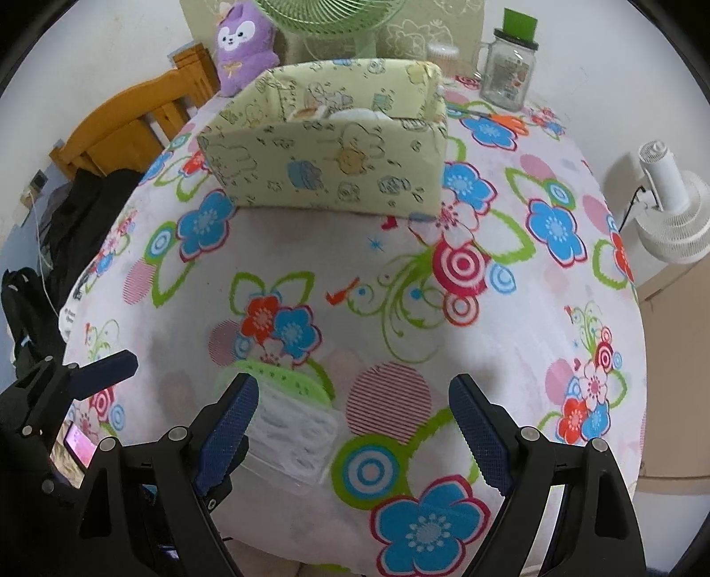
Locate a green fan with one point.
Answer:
(331, 18)

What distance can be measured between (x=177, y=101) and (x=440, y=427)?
0.836 metres

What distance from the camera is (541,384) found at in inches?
6.65

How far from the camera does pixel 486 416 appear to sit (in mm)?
82

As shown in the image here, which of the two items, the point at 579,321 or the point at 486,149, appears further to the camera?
the point at 486,149

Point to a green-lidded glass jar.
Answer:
(510, 62)

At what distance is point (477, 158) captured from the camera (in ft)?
0.856

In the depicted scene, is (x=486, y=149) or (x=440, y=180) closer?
(x=440, y=180)

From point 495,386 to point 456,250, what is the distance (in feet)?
0.379

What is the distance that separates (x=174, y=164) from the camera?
0.322 meters

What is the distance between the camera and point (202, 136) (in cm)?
16.8

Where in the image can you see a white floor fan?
[674,213]

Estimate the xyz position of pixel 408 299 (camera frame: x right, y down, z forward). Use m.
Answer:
(0.043, -0.003, 0.205)

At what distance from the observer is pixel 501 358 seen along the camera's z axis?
180 mm

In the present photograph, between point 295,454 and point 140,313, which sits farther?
point 140,313

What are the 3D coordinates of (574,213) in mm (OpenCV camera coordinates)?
(256, -105, 225)

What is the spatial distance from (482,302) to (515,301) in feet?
0.104

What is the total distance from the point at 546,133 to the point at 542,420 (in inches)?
16.18

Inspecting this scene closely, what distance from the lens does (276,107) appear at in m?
0.255

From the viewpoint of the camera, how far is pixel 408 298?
0.674 ft
